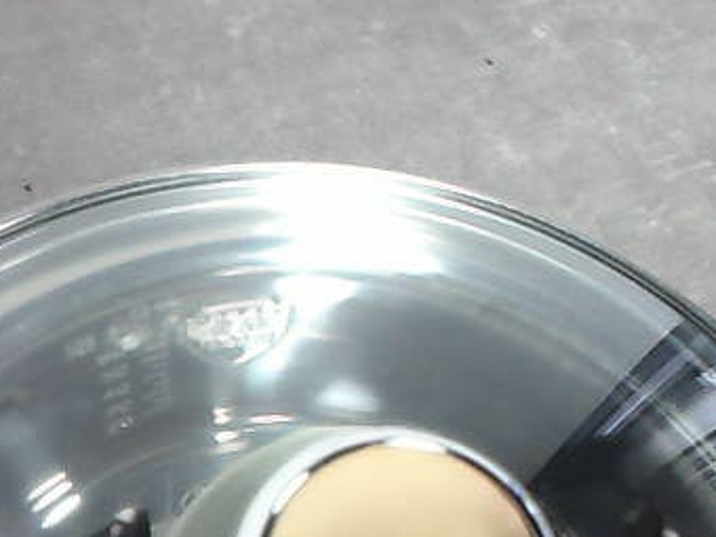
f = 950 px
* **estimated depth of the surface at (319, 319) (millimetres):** 233
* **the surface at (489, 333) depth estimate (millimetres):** 235
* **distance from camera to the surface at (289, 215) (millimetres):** 230
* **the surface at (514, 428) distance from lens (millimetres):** 236
